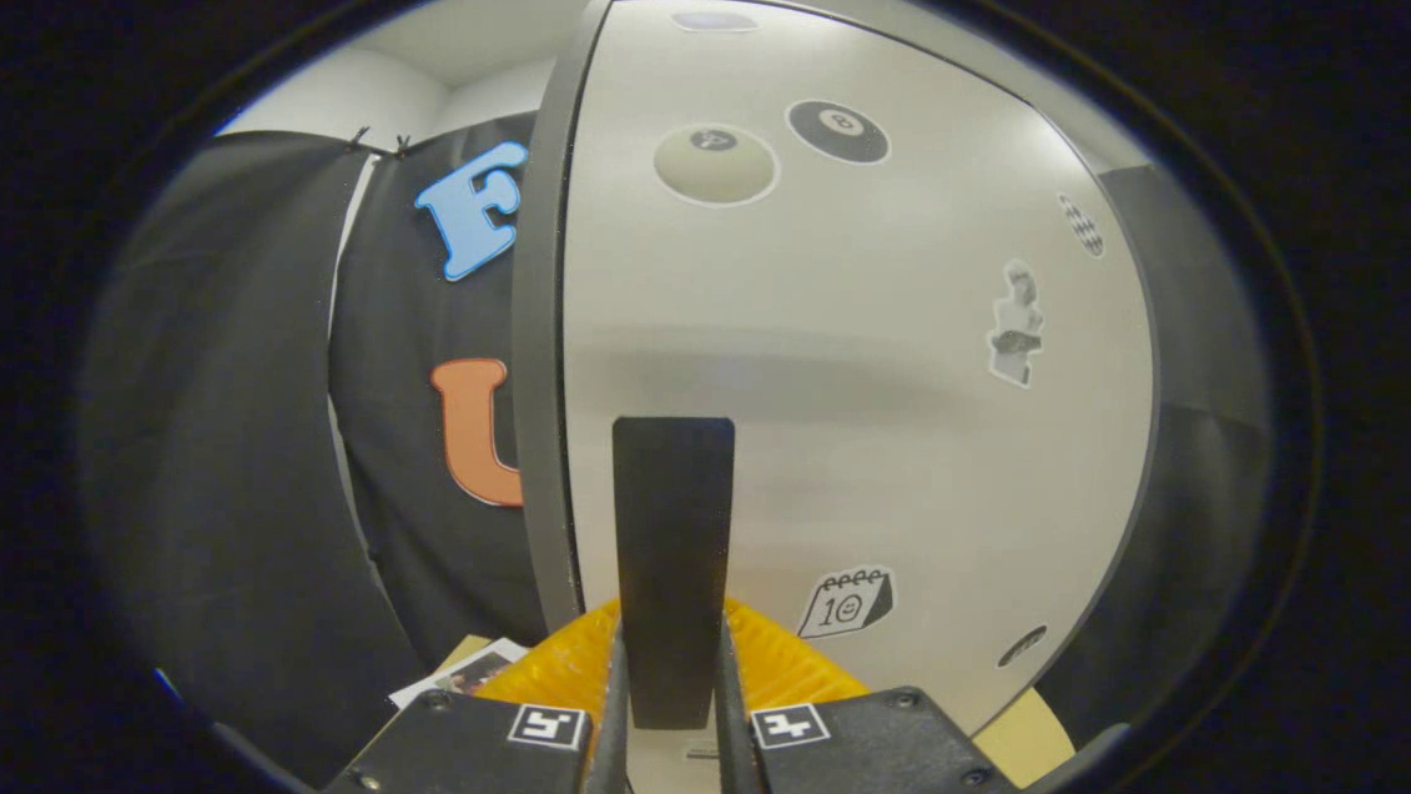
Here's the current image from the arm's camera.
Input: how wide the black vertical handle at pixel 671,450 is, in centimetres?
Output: 3.0 centimetres
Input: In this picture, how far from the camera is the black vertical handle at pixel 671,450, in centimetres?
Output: 10.3 centimetres
